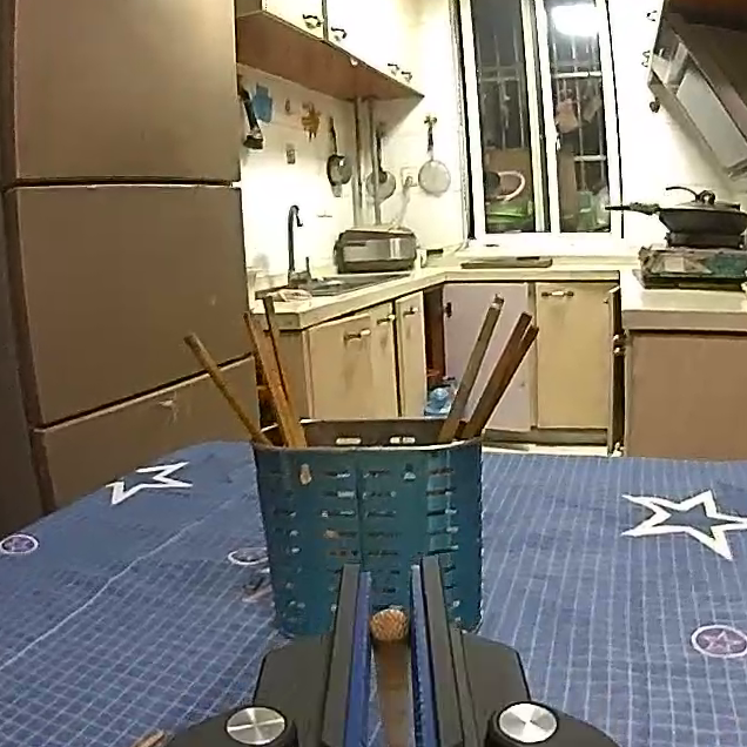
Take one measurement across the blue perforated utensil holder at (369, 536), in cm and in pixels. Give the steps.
Actual size ≈ 14.7 cm
Opposite edges: (263, 531), (483, 522)
Apparent size = √((483 - 263)² + (531 - 522)²) = 220 px
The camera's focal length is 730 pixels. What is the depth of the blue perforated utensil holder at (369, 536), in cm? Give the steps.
Distance = focal length · actual size / apparent size = 730 · 14.7 / 220 = 48.8 cm
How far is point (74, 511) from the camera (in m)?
0.74
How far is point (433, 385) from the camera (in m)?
3.22
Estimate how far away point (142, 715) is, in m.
0.40
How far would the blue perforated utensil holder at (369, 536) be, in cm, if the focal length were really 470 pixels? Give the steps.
Distance = focal length · actual size / apparent size = 470 · 14.7 / 220 = 31.4 cm
